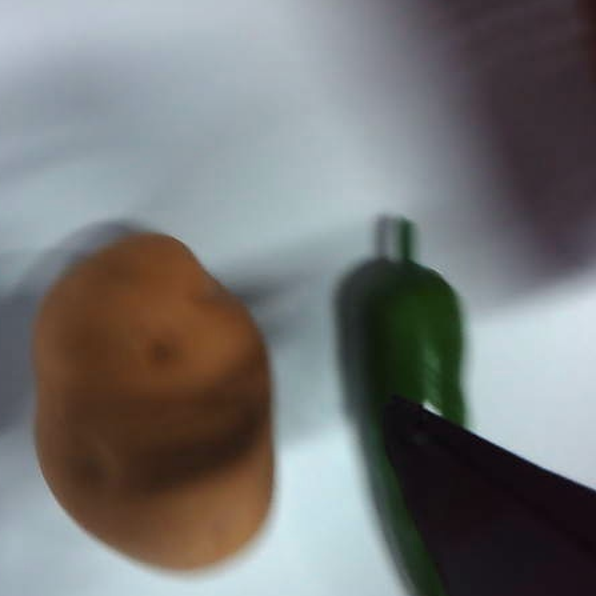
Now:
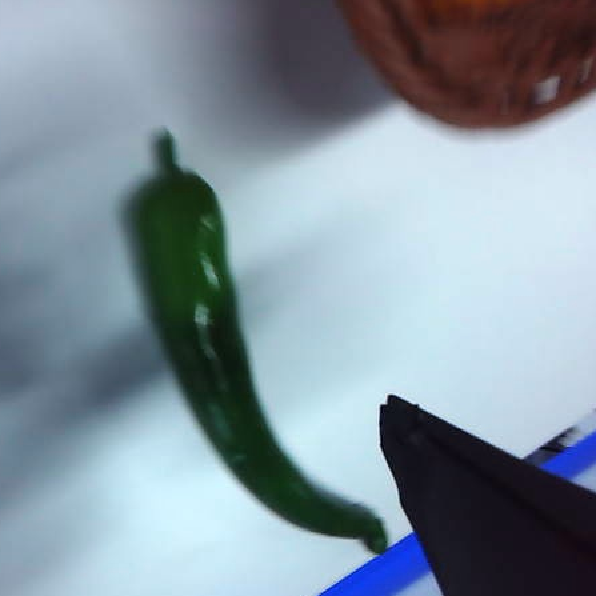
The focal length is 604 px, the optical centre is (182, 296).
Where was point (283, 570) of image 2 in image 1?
out of view
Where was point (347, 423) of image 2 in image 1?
hidden
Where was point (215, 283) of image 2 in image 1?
[441, 388]
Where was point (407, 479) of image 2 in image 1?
on the gripper
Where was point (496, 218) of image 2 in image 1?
out of view
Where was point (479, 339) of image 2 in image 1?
out of view
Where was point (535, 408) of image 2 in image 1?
out of view
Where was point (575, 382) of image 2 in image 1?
out of view
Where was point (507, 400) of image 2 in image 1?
out of view
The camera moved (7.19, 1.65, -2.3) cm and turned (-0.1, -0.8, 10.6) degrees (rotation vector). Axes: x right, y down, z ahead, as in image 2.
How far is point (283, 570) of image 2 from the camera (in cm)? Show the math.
In image 1: out of view, so can't triangulate
Depth by eye: about 24.2 cm
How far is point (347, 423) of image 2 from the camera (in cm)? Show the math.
In image 1: hidden, so can't triangulate
Depth by eye: about 24.8 cm
